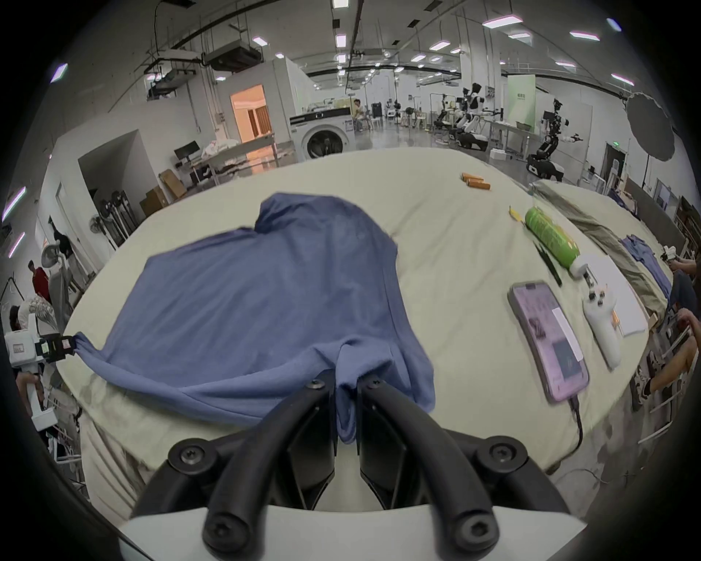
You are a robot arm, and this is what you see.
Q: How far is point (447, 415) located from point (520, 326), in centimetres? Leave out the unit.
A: 14.8
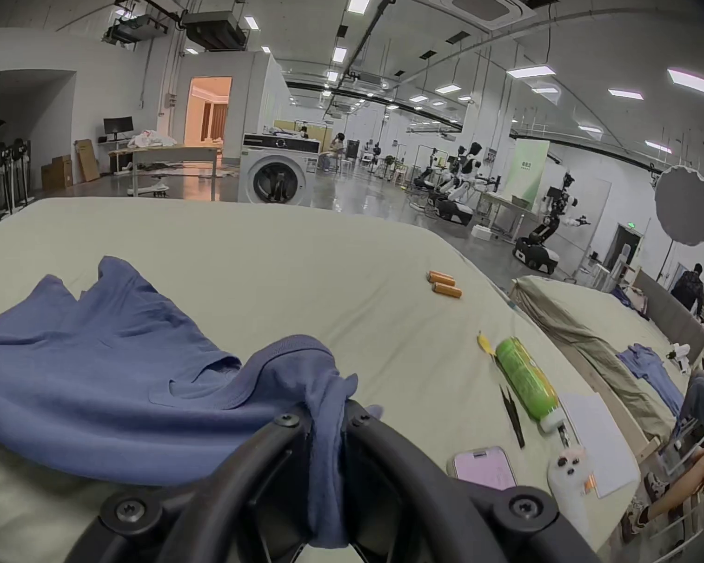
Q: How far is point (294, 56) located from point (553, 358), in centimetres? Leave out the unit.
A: 910.3
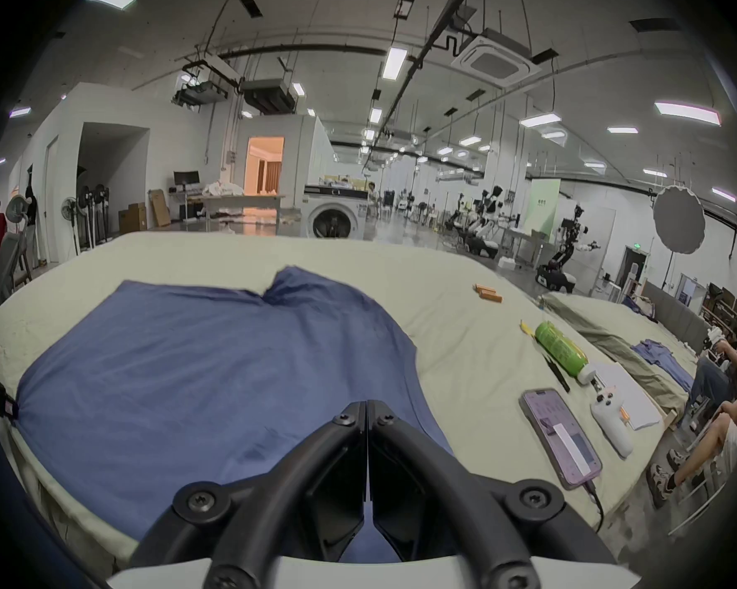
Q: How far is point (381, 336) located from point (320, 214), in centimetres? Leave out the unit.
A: 190.1
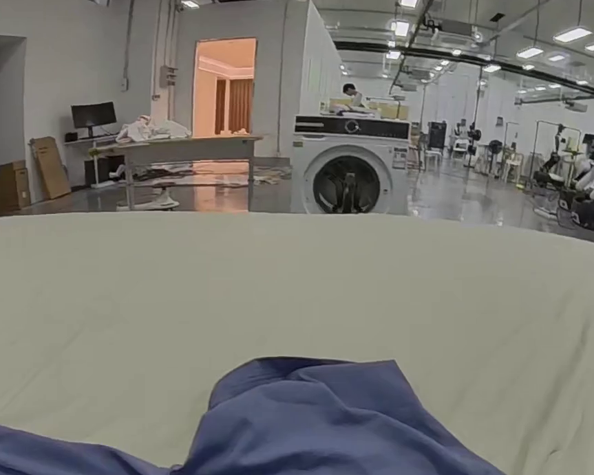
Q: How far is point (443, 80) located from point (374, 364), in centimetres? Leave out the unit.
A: 796.4
